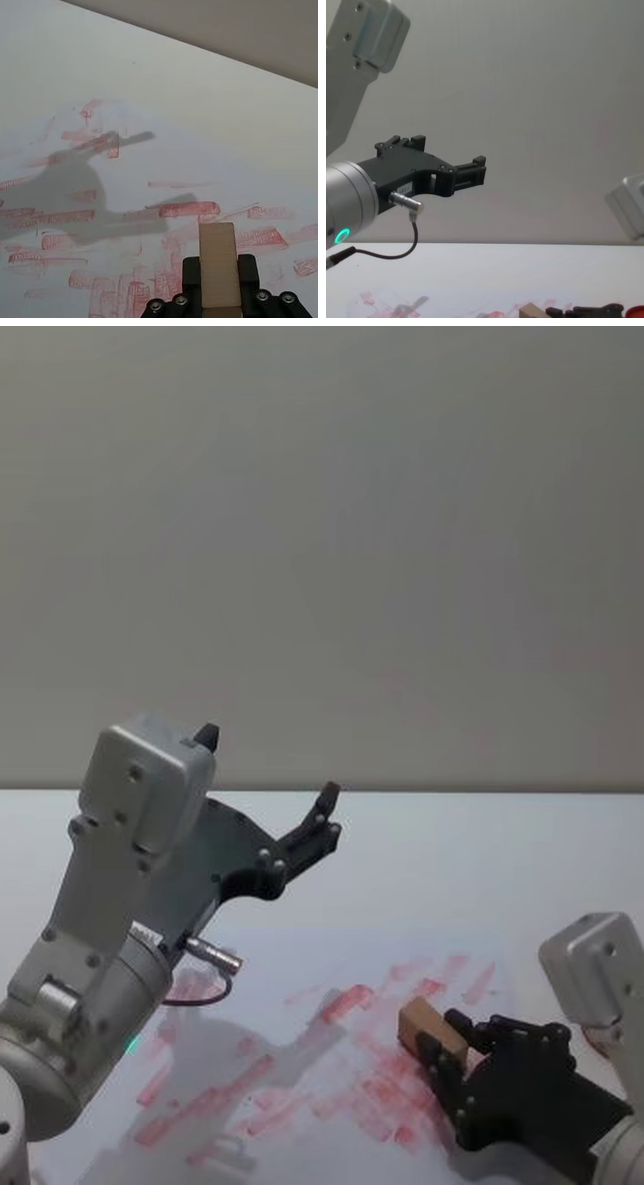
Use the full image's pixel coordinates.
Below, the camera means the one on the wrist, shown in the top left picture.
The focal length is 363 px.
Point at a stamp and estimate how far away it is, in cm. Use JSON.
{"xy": [219, 277], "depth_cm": 15.8}
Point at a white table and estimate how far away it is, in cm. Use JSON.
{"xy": [28, 36], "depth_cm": 47.5}
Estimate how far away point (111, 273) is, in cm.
21.2
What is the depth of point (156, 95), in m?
0.374
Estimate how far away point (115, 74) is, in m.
0.403
